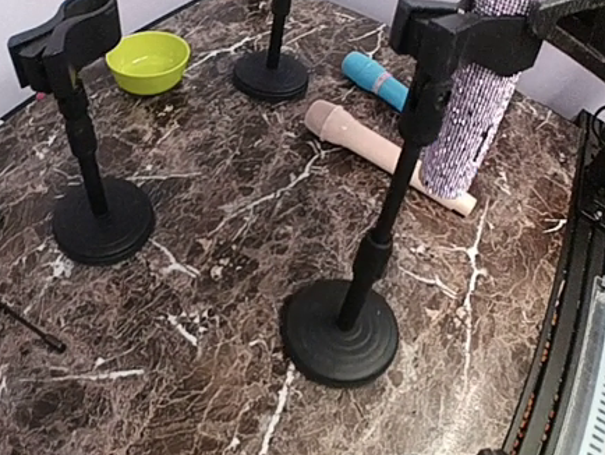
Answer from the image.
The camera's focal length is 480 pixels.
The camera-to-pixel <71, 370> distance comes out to 37.7cm.
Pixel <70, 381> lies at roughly 37.1cm from the camera.
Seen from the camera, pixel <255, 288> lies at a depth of 46.2cm.
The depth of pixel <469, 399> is 42.4cm.
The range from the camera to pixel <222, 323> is 43.3cm.
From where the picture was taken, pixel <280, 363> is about 41.9cm away.
